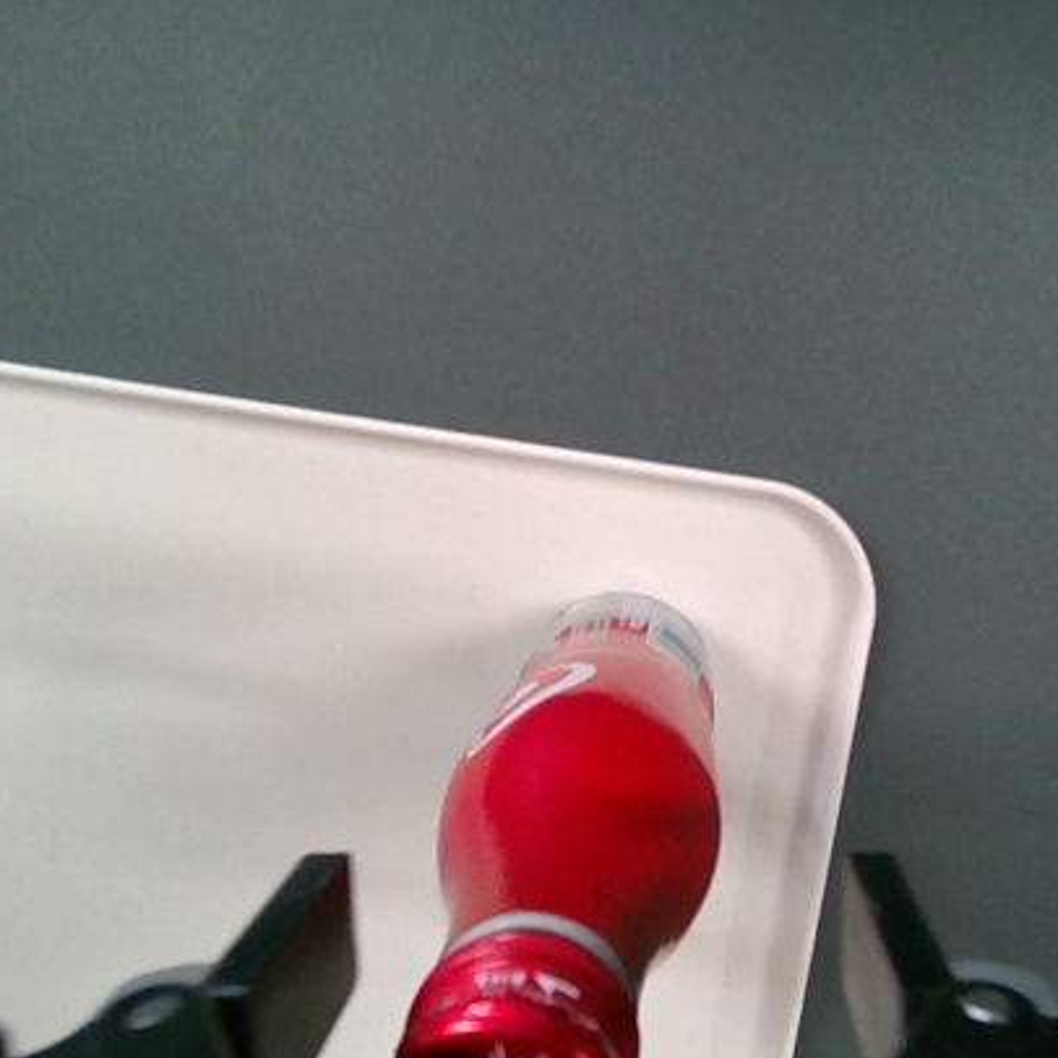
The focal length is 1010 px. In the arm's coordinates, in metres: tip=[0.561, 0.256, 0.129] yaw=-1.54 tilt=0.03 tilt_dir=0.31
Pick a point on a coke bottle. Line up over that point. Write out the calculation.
Coke bottle: at (569, 882)
Where the gripper would land: (587, 885)
Gap right in the image ≈ -0.001 m
Gap up in the image ≈ 0.007 m
Image right, in the arm's axes = (cos(yaw), sin(yaw)) = (cos(-1.54), sin(-1.54)) = (0.031, -1.000)
Image up, in the arm's axes = (-sin(yaw), cos(yaw)) = (1.000, 0.031)
Move = gap right × image right + gap up × image up = -0.001 × (0.031, -1.000) + 0.007 × (1.000, 0.031) = (0.007, 0.001) m
Goal = tip + move = (0.561, 0.256) + (0.007, 0.001) = (0.568, 0.257) m
Length of the move = √(0.007² + 0.001²) = 0.007 m
Lined up before moving (within 0.02 m)? 0.007 < 0.02, so yes
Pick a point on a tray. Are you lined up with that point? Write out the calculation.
Tray: at (92, 647)
Where the gripper would land: (587, 885)
Gap right in the image ≈ -0.158 m
Gap up in the image ≈ 0.011 m
Image right, in the arm's axes = (cos(yaw), sin(yaw)) = (cos(-1.54), sin(-1.54)) = (0.031, -1.000)
Image up, in the arm's axes = (-sin(yaw), cos(yaw)) = (1.000, 0.031)
Move = gap right × image right + gap up × image up = -0.158 × (0.031, -1.000) + 0.011 × (1.000, 0.031) = (0.006, 0.158) m
Goal = tip + move = (0.561, 0.256) + (0.006, 0.158) = (0.567, 0.414) m
Length of the move = √(0.006² + 0.158²) = 0.158 m
Lined up (within 0.02 m)? 0.158 ≥ 0.02, so no
